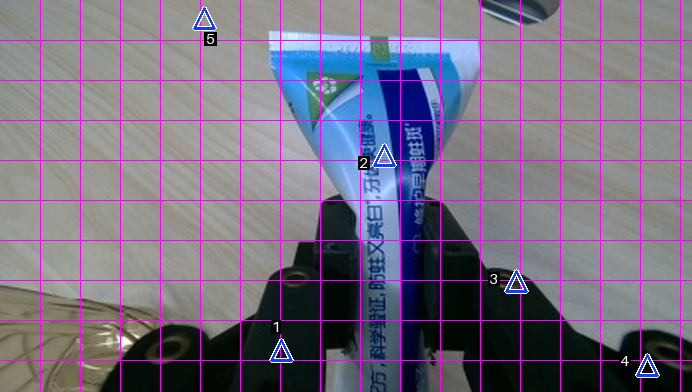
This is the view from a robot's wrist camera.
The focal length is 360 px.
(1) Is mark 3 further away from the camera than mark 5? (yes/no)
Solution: No
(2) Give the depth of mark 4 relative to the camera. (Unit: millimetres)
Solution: The distance from the camera to mark 4 comes out to 52 mm.
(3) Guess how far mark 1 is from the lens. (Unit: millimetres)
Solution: From where the picture was taken, mark 1 is about 52 mm away.
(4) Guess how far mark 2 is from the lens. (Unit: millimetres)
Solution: The camera is separated from mark 2 by 79 mm.
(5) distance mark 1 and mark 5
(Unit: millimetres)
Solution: Mark 1 and mark 5 are 248 mm apart.
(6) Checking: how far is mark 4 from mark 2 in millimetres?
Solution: The straight-line distance between mark 4 and mark 2 is 56 mm.
